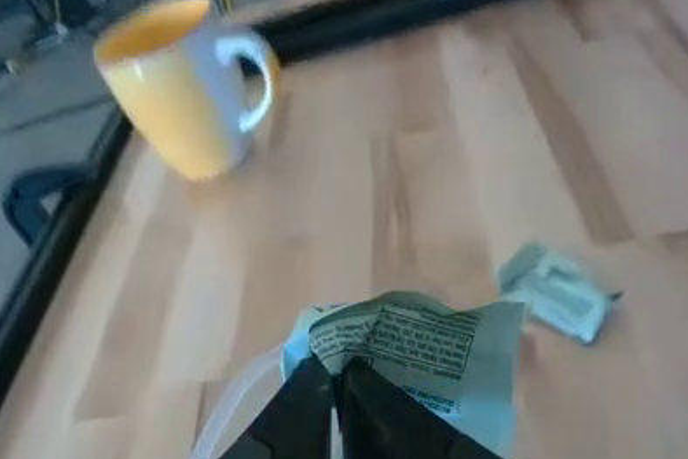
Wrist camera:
Determine the physical width of the orange cup.
Answer:
4.6 in
Please tell me the depth of the orange cup as seen from the camera.
Answer:
13.7 in
